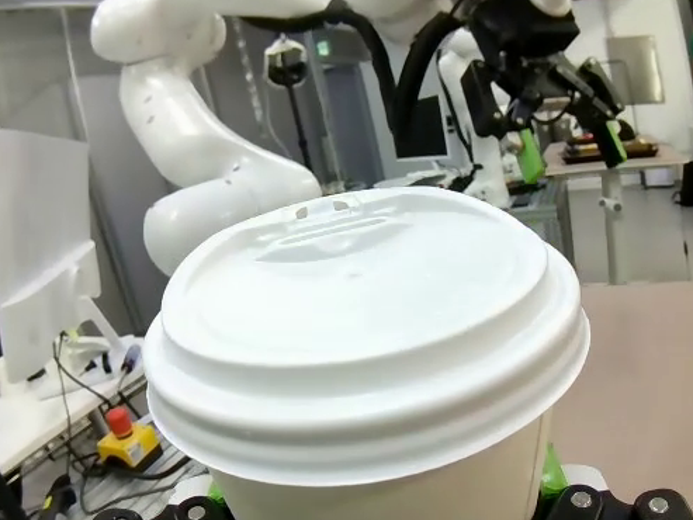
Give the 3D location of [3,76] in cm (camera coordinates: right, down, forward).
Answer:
(-186.0, -103.1, 222.5)

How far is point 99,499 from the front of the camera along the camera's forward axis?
26.09 inches

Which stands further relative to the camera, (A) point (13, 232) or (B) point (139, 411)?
(B) point (139, 411)

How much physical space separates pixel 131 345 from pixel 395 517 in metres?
1.006

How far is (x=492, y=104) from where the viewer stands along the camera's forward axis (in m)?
0.376

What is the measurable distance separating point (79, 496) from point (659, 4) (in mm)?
6683

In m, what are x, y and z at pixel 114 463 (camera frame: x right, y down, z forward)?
(-0.382, 0.325, 0.732)

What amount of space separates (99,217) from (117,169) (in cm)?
33.8

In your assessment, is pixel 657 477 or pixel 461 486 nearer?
pixel 461 486

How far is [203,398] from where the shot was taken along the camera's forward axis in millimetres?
81

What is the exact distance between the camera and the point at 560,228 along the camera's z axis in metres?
1.887

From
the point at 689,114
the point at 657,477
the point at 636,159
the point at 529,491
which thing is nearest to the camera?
the point at 529,491

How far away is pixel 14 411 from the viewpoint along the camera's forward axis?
2.591 feet

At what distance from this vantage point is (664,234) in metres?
3.446

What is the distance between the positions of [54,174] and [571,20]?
0.885 m

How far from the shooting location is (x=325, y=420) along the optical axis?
0.235 feet

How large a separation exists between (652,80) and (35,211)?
20.621ft

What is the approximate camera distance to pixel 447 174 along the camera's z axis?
113.63 inches

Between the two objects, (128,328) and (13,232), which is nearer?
(13,232)

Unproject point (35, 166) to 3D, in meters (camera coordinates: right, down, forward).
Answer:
(-0.520, -0.165, 0.743)

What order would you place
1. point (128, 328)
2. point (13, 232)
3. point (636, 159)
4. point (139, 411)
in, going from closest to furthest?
point (13, 232), point (139, 411), point (636, 159), point (128, 328)

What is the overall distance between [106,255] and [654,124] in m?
5.814

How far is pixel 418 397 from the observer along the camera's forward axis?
0.237ft
